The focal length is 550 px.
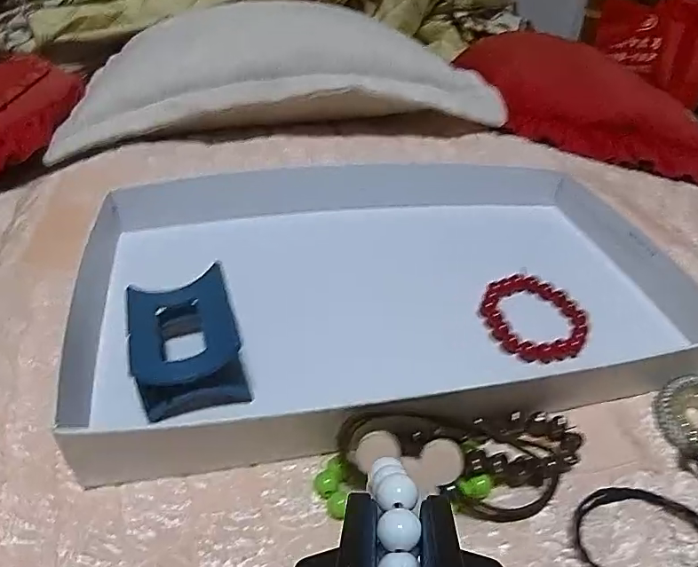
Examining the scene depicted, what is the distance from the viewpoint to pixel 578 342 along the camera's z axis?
268 mm

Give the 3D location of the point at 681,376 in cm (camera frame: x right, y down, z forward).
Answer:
(17.6, 4.3, 24.8)

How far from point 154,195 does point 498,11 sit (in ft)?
3.480

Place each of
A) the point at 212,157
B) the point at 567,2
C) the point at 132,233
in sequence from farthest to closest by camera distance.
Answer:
1. the point at 567,2
2. the point at 212,157
3. the point at 132,233

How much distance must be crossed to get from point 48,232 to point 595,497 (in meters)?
0.364

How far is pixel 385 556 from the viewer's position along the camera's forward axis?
0.352 feet

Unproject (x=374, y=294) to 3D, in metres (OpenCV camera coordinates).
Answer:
(0.014, 0.006, 0.302)

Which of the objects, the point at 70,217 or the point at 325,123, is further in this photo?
the point at 325,123

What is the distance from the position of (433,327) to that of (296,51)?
333 millimetres

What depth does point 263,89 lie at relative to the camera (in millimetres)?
476

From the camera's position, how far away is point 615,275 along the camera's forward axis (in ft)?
1.133

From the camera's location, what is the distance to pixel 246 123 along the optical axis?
0.510 metres

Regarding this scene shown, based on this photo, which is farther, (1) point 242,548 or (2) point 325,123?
(2) point 325,123

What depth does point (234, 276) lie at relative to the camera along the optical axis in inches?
12.21

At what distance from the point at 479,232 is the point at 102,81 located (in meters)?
0.380

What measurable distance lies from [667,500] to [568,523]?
50 millimetres

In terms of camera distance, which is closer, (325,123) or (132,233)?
(132,233)

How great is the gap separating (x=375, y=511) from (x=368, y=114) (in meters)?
0.469

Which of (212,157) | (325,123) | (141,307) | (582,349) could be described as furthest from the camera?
(325,123)

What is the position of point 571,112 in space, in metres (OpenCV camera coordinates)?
(0.249, -0.207, 0.576)

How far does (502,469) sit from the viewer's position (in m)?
0.198

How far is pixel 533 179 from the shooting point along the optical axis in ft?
1.354

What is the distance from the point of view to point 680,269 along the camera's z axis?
0.991 ft
